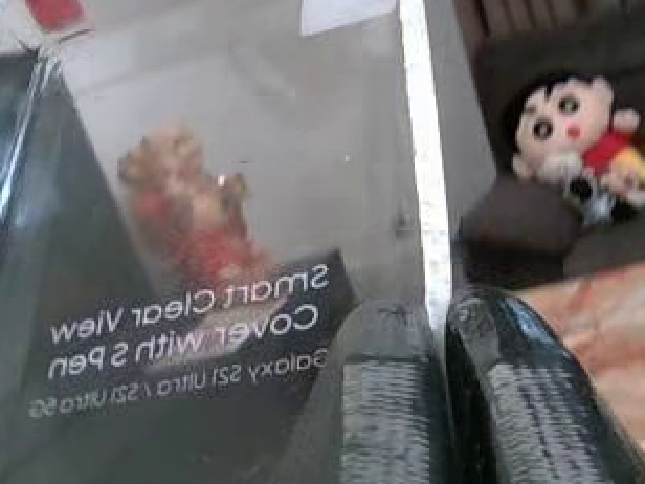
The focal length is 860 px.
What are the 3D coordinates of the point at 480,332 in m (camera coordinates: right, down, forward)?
(0.014, 0.008, 0.077)

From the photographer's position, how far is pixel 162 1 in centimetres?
17.7

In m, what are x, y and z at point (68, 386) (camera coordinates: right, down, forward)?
(-0.040, 0.023, 0.136)

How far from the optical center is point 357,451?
0.202ft

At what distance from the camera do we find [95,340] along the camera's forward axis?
0.140 m

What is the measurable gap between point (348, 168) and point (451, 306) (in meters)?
0.059

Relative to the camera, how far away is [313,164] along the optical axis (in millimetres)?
147

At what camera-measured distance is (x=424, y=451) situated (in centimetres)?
6.2

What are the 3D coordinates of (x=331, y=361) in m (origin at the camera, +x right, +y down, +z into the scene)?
(0.001, 0.011, 0.079)

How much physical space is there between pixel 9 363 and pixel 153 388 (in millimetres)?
28

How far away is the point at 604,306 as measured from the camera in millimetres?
678

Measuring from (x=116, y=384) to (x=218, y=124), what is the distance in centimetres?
5.3

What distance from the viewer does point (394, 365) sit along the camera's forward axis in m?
0.071

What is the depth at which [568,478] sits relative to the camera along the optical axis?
5.9cm

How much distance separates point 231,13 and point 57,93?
39mm

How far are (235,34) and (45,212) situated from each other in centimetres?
5.0

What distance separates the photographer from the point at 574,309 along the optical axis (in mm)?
697
